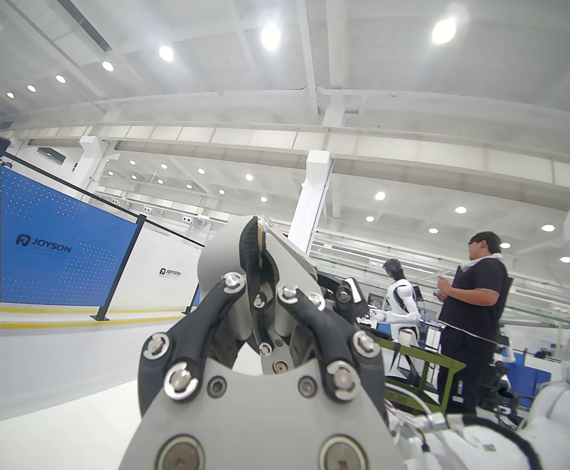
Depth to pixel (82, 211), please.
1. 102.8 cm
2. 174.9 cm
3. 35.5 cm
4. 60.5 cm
2
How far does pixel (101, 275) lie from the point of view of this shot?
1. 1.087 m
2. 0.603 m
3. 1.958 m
3
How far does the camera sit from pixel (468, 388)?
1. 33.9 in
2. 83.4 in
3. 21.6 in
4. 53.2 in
4
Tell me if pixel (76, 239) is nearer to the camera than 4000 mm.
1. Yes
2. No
1
